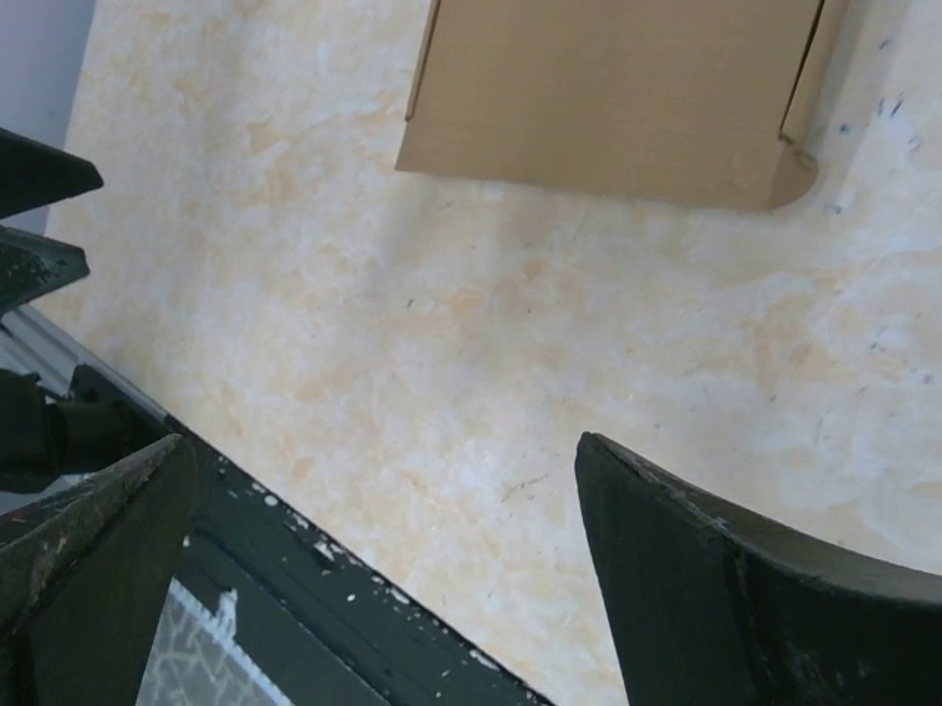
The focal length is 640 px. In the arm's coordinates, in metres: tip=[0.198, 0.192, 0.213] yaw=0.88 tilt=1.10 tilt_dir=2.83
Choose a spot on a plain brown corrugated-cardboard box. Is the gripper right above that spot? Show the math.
Plain brown corrugated-cardboard box: pixel (607, 96)
Going straight down, the gripper lands at: (633, 437)
Offset right in the picture ≈ 0.006 m (measured in the arm's xy plane; from this camera angle, the point appears left of the landing spot)
Offset up in the picture ≈ 0.158 m
Picture right, in the arm's axes = (cos(yaw), sin(yaw)) = (cos(0.88), sin(0.88)) = (0.637, 0.771)
Picture up, in the arm's axes = (-sin(yaw), cos(yaw)) = (-0.771, 0.637)
Move = offset right * picture right + offset up * picture up = 0.006 * (0.637, 0.771) + 0.158 * (-0.771, 0.637) = (-0.118, 0.105) m
Goal = tip + move = (0.198, 0.192) + (-0.118, 0.105) = (0.080, 0.297) m
Length of the move = sqrt((-0.118)^2 + 0.105^2) = 0.158 m
Lined up (within 0.02 m)? 0.158 >= 0.02, so no
